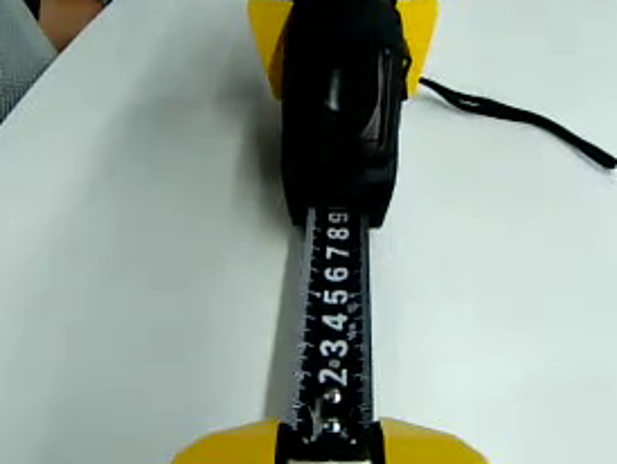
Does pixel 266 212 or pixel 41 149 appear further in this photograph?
pixel 41 149

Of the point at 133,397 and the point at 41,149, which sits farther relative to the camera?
the point at 41,149

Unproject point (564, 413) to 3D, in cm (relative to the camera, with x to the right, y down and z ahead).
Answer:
(9.0, 6.7, 14.5)

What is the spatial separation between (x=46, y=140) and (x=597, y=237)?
0.969ft

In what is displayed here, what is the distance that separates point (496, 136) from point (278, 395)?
0.183 m

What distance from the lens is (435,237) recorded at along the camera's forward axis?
7.81 inches

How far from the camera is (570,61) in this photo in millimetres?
314

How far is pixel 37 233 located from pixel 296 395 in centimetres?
14.6

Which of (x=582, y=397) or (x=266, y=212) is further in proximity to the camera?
(x=266, y=212)

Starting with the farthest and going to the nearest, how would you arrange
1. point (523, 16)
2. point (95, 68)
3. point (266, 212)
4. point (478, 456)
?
1. point (523, 16)
2. point (95, 68)
3. point (266, 212)
4. point (478, 456)

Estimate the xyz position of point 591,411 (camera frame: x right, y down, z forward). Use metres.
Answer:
(0.102, 0.068, 0.144)

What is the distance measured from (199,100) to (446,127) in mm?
142

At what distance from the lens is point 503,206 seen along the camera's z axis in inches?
8.33

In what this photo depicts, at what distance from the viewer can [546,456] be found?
13.5cm

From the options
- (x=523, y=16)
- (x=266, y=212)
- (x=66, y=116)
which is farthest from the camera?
(x=523, y=16)

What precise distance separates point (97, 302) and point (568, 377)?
0.596 feet

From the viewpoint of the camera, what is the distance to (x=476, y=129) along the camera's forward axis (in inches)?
9.85

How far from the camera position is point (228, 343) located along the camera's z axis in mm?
165

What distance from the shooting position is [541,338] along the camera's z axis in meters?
0.165

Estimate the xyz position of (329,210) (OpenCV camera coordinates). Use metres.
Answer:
(0.008, -0.008, 0.177)

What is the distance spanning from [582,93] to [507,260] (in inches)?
7.03

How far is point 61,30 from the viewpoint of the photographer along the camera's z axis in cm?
90.1

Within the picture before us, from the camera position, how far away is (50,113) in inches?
10.12
